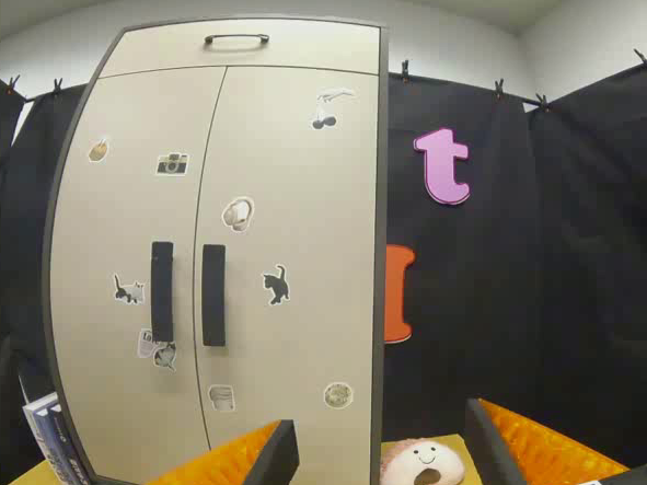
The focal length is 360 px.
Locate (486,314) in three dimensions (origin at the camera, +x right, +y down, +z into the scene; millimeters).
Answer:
(517, 258, 1008)

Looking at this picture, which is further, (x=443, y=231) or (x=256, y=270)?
(x=443, y=231)

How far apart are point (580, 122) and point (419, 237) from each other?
744 millimetres

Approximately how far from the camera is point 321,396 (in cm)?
48.6

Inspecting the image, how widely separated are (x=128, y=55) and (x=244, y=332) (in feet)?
1.973

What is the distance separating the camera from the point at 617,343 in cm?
68.4

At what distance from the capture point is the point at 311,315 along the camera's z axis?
49.2cm

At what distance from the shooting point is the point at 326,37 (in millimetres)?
542

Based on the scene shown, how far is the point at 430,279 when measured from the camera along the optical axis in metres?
0.993

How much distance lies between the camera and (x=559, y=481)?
0.063 m

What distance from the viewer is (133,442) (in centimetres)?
44.6

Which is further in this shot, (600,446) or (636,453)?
(600,446)

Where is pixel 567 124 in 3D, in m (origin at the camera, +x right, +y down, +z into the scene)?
(0.832, -0.501, 0.951)

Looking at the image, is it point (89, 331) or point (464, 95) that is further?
point (464, 95)

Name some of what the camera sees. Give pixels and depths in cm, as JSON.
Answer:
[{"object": "small pink plush toy", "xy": [423, 468], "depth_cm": 64.7}, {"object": "tall beige double-door shoe cabinet", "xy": [282, 228], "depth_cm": 49.7}]

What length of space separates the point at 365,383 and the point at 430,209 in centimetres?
68.5

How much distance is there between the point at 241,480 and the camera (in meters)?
0.091

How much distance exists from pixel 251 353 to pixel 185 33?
2.112 ft
